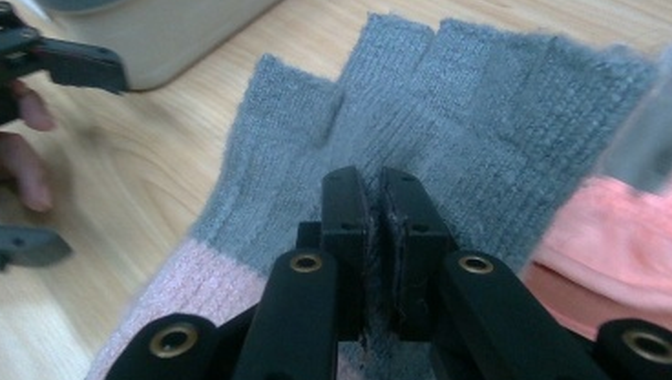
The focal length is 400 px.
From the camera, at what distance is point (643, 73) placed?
83mm

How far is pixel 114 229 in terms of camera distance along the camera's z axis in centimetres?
23.2

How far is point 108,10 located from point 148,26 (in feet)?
0.090

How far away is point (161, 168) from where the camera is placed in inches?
9.89

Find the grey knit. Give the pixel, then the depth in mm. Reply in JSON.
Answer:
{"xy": [472, 92], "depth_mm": 101}

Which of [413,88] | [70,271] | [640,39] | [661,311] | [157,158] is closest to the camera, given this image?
[413,88]

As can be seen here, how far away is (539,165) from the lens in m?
0.088

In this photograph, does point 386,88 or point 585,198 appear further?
point 585,198

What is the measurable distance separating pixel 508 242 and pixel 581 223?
10.4cm

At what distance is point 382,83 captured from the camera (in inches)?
4.57

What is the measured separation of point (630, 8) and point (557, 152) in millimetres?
307

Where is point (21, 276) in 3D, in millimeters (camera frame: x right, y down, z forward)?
(-178, 49, 220)

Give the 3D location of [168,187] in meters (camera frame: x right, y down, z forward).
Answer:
(-0.104, -0.002, 0.244)

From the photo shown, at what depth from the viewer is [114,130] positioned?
0.885ft

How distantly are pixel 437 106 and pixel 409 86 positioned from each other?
12mm

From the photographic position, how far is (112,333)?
198 mm

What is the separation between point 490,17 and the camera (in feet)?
1.001

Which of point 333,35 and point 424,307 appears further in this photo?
point 333,35
